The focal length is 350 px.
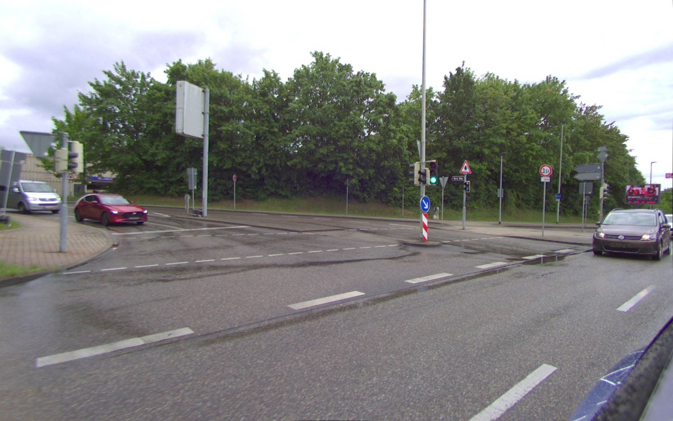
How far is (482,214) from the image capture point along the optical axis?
37.8 meters

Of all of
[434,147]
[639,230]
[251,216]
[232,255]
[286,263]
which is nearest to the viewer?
[286,263]

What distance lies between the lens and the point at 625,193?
5787 centimetres

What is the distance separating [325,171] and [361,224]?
1439 cm

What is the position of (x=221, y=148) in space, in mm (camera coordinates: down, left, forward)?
(-5026, 10022, 31385)

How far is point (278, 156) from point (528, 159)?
2977 cm

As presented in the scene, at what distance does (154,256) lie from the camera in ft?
30.7

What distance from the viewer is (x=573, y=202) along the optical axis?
4733cm

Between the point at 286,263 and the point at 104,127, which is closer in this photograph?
the point at 286,263

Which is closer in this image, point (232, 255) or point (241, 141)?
point (232, 255)

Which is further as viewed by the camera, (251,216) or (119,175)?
(119,175)

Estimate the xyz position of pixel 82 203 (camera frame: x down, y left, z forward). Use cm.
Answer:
(-13, 1269, 1769)

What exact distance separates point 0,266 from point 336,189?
31.7 metres

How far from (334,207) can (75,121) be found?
1182 inches

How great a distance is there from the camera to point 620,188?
193 ft

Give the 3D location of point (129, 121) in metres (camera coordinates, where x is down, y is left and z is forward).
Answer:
(-8.22, 20.35, 34.93)

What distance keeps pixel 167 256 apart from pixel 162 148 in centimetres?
2968

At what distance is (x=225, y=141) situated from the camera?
3182 cm

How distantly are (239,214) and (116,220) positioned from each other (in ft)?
32.4

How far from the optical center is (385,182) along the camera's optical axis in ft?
120

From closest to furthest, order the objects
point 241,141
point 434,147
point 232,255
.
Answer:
1. point 232,255
2. point 241,141
3. point 434,147

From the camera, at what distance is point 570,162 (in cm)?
3802

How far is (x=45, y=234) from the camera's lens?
11.9 metres
